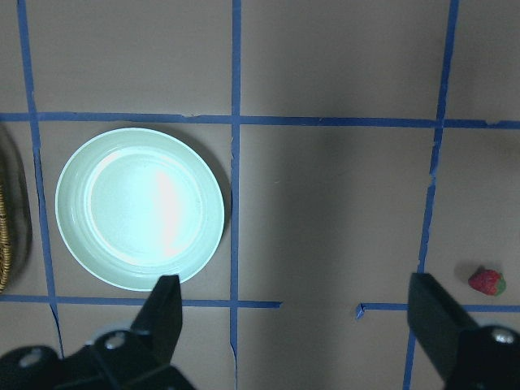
Lateral offset, tool tip to the plate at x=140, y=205? (Unit: centimetres) No need to be exact.
=> left: 17
how far ahead of the gripper tips is the plate along its axis
(Unit: centimetres) No need to be exact. Digits only.
=> 30
